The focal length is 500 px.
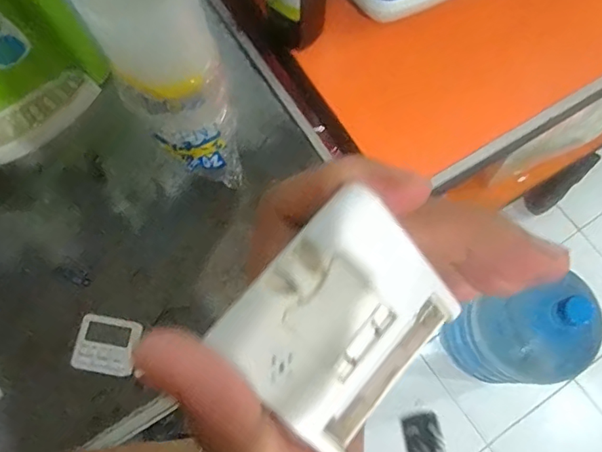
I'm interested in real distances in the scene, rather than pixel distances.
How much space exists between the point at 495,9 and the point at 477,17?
30mm

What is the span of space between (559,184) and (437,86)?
2.993 ft

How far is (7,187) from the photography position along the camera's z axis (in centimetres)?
69.0

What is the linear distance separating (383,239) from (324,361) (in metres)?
0.034

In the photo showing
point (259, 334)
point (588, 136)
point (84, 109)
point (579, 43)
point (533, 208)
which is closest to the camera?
point (259, 334)

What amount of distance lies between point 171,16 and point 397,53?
0.436 m

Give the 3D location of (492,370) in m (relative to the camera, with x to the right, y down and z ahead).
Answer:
(0.443, 0.335, 1.160)

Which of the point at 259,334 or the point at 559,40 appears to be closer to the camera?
the point at 259,334

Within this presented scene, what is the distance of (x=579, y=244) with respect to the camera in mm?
1513

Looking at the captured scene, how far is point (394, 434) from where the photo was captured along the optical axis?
132.5cm

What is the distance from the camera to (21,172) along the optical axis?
0.693m

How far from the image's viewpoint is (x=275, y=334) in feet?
0.383

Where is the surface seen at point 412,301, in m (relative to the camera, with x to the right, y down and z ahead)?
(0.030, 0.020, 0.135)

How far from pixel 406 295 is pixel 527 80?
0.775 metres

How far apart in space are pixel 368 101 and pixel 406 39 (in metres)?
0.107

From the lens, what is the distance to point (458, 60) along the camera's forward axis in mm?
794

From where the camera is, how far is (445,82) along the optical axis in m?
0.793

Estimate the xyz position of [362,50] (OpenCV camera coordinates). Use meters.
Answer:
(0.091, -0.259, 0.763)

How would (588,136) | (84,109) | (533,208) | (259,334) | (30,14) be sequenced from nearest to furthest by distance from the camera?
1. (259,334)
2. (30,14)
3. (84,109)
4. (588,136)
5. (533,208)

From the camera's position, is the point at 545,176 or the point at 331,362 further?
the point at 545,176

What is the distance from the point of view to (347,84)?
761 mm

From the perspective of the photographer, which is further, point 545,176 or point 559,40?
point 545,176

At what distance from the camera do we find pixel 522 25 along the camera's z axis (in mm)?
796
